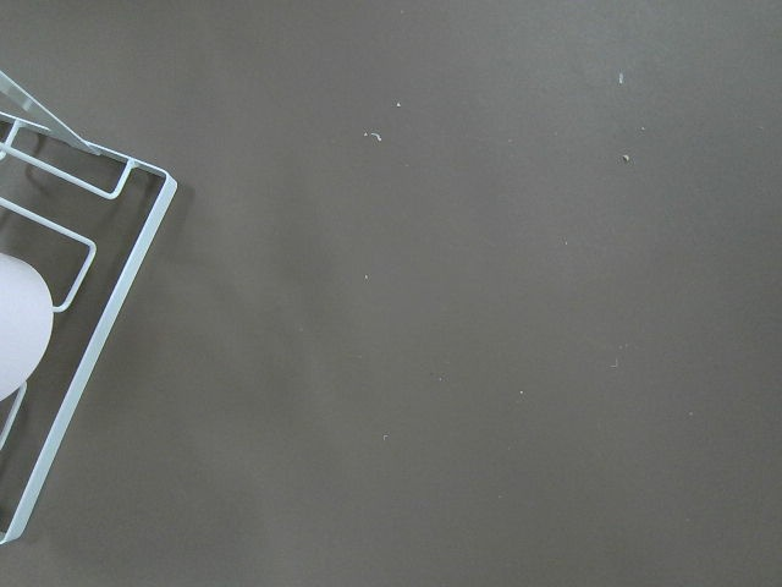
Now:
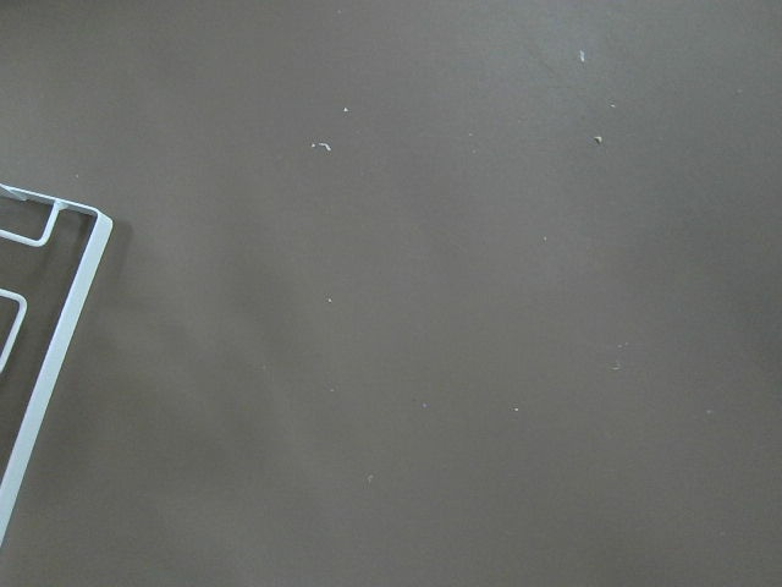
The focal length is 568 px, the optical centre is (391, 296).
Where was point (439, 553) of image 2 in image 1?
[438, 509]
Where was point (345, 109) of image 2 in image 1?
[397, 104]
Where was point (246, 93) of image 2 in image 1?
[308, 79]
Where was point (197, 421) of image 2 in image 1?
[237, 370]
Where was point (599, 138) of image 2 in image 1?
[626, 157]
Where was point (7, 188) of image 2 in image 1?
[86, 143]
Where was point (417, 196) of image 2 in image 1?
[454, 191]
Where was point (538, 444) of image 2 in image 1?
[537, 425]
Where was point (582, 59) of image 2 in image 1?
[620, 81]
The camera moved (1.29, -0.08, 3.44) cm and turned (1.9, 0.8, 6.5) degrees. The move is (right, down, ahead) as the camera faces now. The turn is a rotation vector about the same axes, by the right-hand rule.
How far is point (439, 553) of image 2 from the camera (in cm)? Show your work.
Same point in image 1: (438, 509)
Lens distortion: small
With the camera's turn undone = (438, 509) rotated by (-1.9, -0.8, -6.5) degrees = (456, 524)
Shift in y = 524 - 553 = -29 px
Pixels from centre = 524 - 296 = 228 px
Depth = (focal length * move down - pixels from centre * move ahead) / shift = (568 * (-0.08) - 228 * 3.44) / (-29) = (-45.44 - 784.32) / (-29) = -829.76 / (-29) = 28.6 cm
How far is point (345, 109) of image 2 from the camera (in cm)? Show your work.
Same point in image 1: (397, 104)
Lens distortion: small
With the camera's turn undone = (397, 104) rotated by (-1.9, -0.8, -6.5) degrees = (369, 126)
Shift in x = 369 - 345 = 24 px
Pixels from centre = 369 - 391 = -22 px
Depth = (focal length * move right - pixels from centre * move ahead) / shift = (568 * 1.29 - (-22) * 3.44) / 24 = (732.72 - (-75.68)) / 24 = 808.4 / 24 = 33.7 cm
